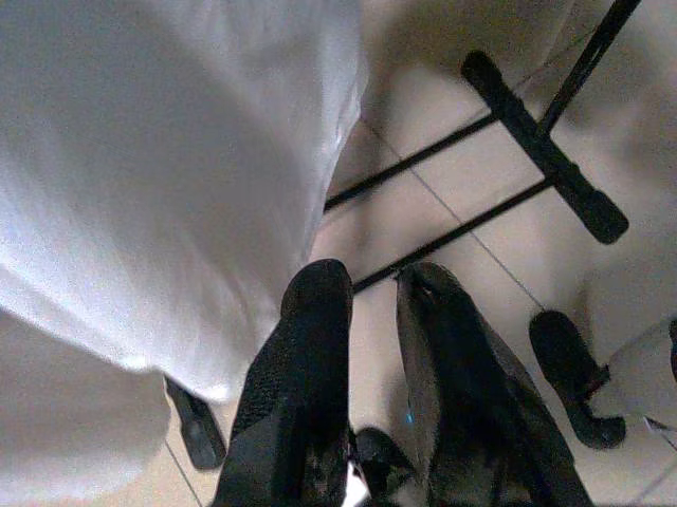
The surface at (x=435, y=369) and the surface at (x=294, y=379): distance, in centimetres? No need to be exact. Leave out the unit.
2
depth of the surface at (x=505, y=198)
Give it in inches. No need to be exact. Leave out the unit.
27
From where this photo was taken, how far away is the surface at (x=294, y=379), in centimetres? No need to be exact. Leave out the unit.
6
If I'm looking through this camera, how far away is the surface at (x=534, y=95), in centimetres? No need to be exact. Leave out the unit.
75
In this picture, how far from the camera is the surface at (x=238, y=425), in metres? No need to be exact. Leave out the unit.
0.06
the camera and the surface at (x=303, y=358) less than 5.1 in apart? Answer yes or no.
Yes
